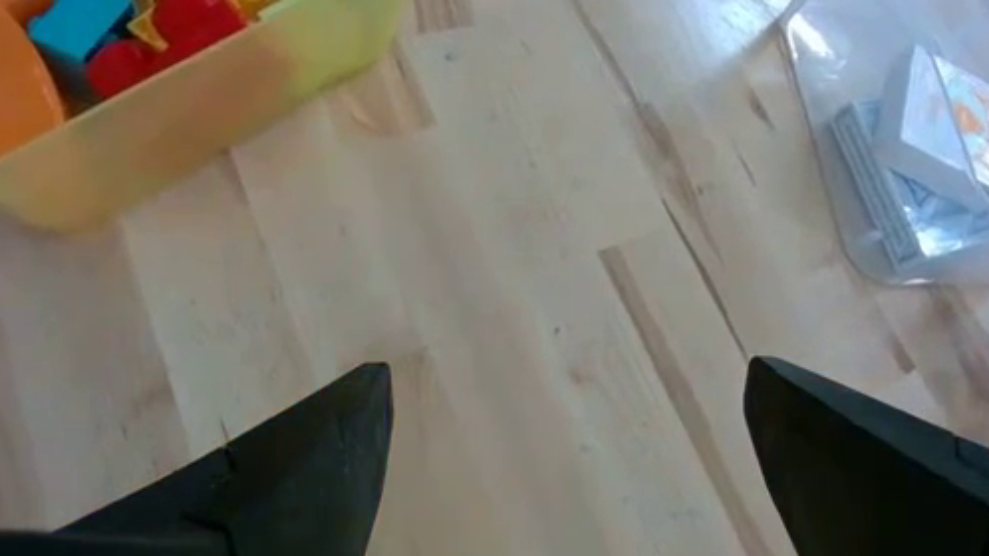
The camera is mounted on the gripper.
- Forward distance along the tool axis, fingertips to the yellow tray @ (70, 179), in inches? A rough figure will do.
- 4 inches
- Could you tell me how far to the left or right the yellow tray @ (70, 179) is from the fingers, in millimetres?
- 151 millimetres left
